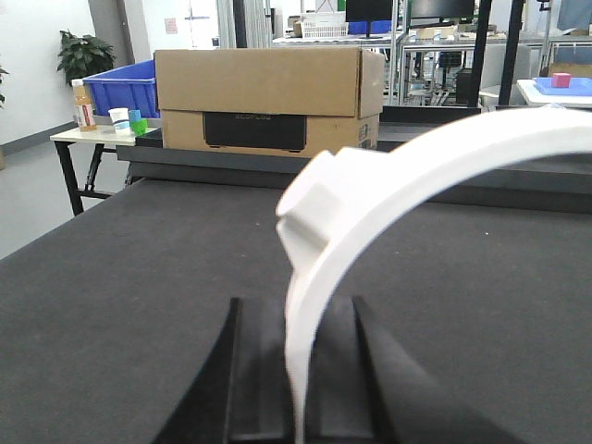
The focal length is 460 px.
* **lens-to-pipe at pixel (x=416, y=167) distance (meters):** 0.086
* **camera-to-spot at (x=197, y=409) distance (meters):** 0.076
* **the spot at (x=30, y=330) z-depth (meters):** 0.588
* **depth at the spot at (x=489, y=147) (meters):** 0.082
